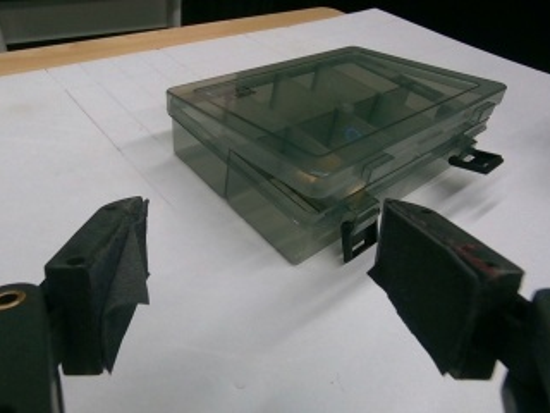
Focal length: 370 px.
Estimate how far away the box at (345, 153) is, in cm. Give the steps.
True size ≈ 20.1 cm
Endpoints: (208, 185), (485, 122)
Apparent size = √((485 - 208)² + (185 - 122)²) = 284 px
Depth = focal length · true size / apparent size = 370 · 20.1 / 284 = 26.2 cm
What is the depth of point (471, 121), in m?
0.25
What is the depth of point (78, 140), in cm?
27.2
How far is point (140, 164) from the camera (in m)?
0.26
